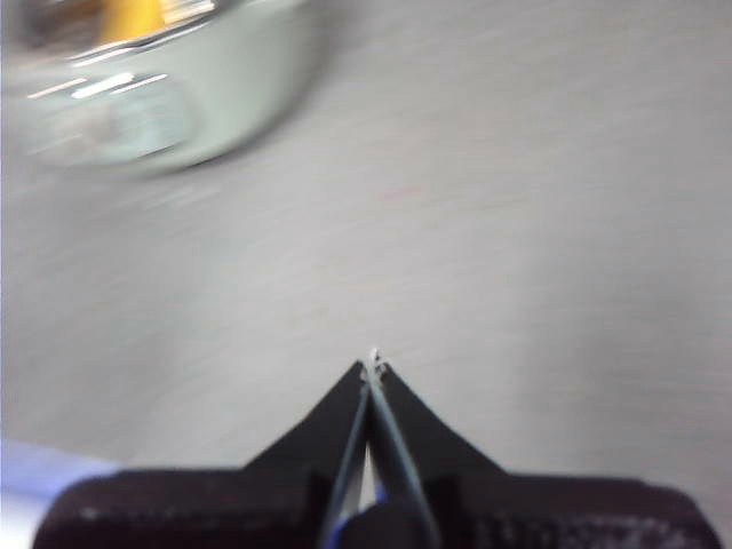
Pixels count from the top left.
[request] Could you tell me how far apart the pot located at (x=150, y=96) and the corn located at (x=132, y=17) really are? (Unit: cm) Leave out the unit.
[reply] 15.4
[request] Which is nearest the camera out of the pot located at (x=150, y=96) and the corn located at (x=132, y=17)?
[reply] pot
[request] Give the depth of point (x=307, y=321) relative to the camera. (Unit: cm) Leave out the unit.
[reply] 39.6
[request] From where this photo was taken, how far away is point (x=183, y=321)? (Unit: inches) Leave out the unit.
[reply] 15.8
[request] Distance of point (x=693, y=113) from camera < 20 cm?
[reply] no
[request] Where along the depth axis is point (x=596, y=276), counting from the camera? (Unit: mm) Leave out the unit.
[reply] 400
